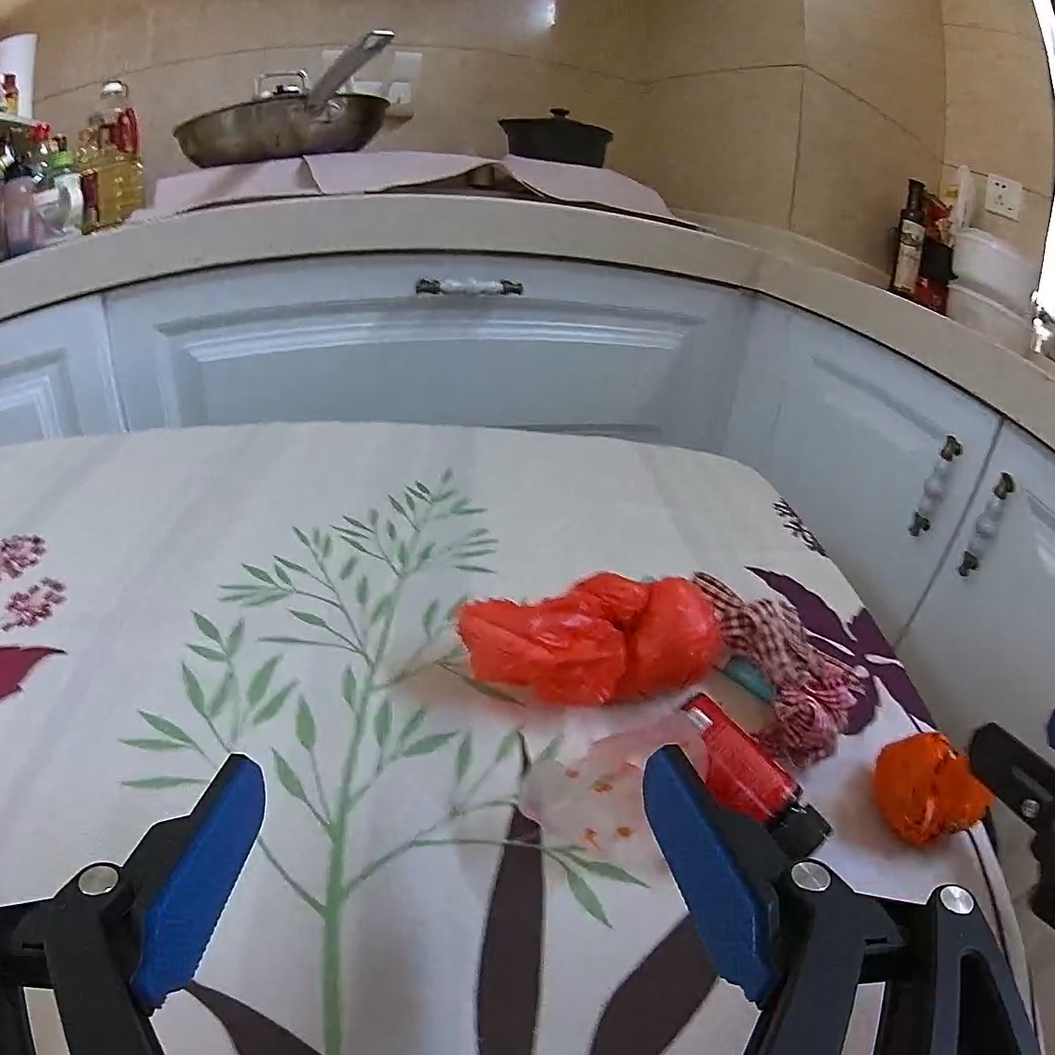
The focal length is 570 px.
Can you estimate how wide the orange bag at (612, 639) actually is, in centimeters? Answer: 4.5 cm
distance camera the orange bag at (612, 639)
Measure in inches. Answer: 7.7 in
